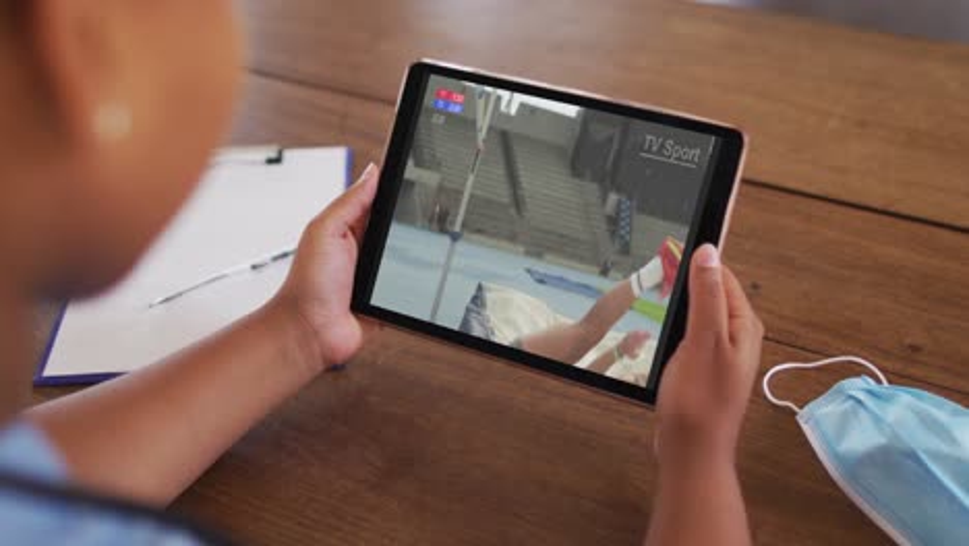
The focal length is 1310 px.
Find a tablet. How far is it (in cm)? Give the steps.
Location: (543, 222)
Edges: (377, 197), (721, 243)
Span in pixels = √((721 - 377)² + (243 - 197)²) = 347 px
True span ≈ 25.1 cm
Depth = focal length × true span / span in pixels = 1310 × 25.1 / 347 = 94.8 cm
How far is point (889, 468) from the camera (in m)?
0.877
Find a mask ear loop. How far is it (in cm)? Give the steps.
Location: (812, 365)
Edges: (760, 387), (874, 365)
Span in pixels = √((874 - 760)² + (387 - 365)²) = 116 px
True span ≈ 8.4 cm
Depth = focal length × true span / span in pixels = 1310 × 8.4 / 116 = 94.9 cm
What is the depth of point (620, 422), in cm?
93.4
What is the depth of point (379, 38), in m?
1.255
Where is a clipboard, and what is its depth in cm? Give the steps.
Location: (191, 255)
Edges: (34, 383), (344, 147)
Span in pixels = √((344 - 34)² + (383 - 147)²) = 390 px
True span ≈ 31.6 cm
Depth = focal length × true span / span in pixels = 1310 × 31.6 / 390 = 106.1 cm
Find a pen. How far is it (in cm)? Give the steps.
Location: (226, 274)
Edges: (150, 305), (295, 249)
Span in pixels = √((295 - 150)² + (305 - 249)²) = 155 px
True span ≈ 12.5 cm
Depth = focal length × true span / span in pixels = 1310 × 12.5 / 155 = 105.6 cm
